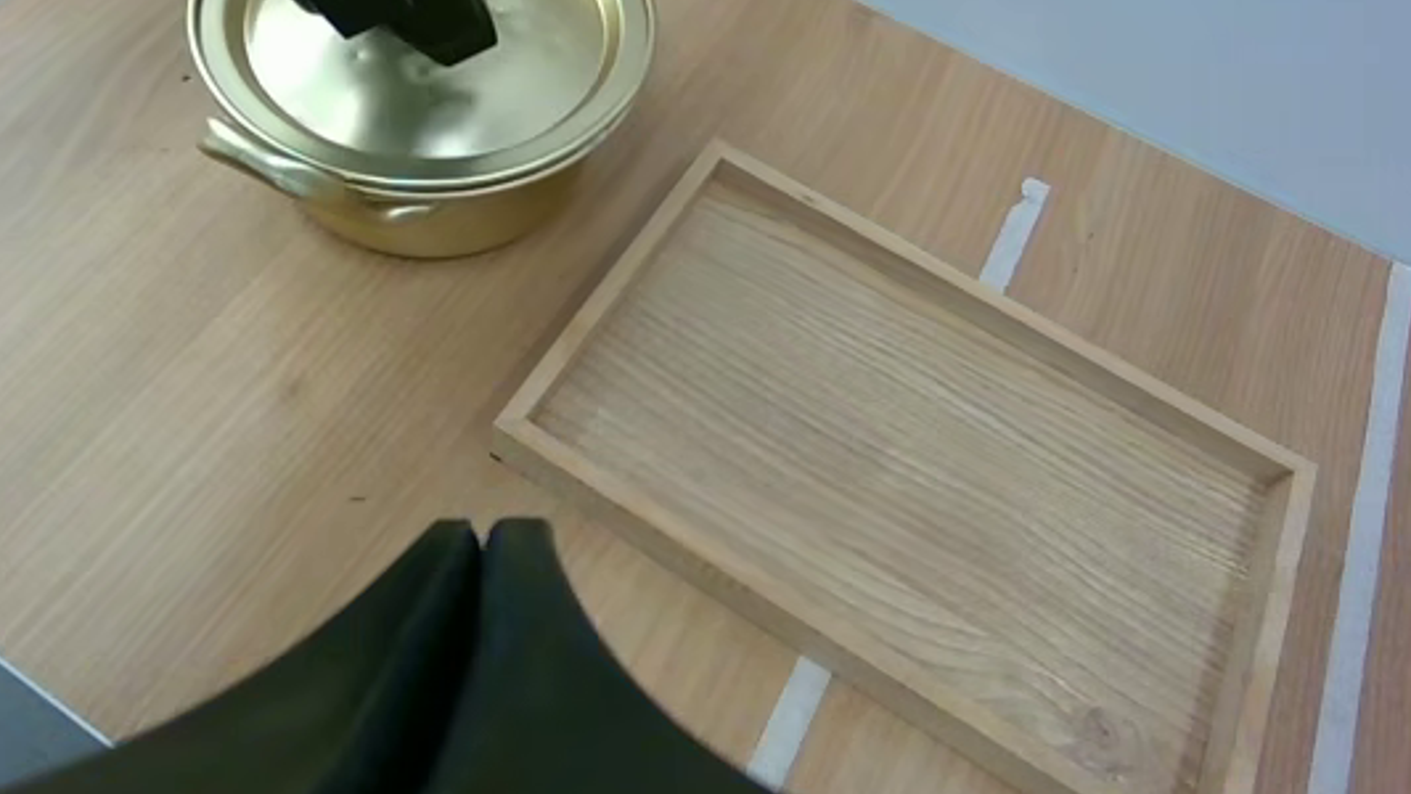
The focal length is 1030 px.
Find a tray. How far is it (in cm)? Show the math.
Pixel: (917, 464)
Opposite edges: (613, 272), (1268, 696)
Apparent span = √((1268 - 613)² + (696 - 272)²) = 780 px
Physical span ≈ 25.9 cm
Distance from the camera = focal length · physical span / apparent span = 1030 · 25.9 / 780 = 34.2 cm
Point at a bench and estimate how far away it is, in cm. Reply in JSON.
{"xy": [72, 408], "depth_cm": 35.7}
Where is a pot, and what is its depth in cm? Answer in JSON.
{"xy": [416, 220], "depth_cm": 36.9}
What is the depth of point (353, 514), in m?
0.350
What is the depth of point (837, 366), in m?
0.395
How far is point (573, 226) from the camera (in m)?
0.426
